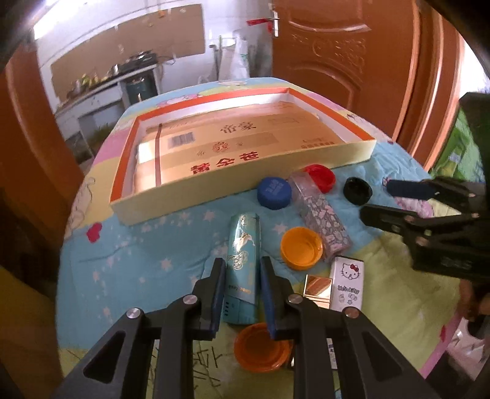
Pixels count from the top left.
To focus on the blue cap at (273, 190) instead of the teal rectangular plastic lighter, should a photographer set the lens farther or nearer?
A. farther B. nearer
Answer: A
Turn the image a quarter turn counterclockwise. Which of the teal rectangular plastic lighter or the blue cap at (273, 190) would then be further right?
A. the teal rectangular plastic lighter B. the blue cap
Answer: A
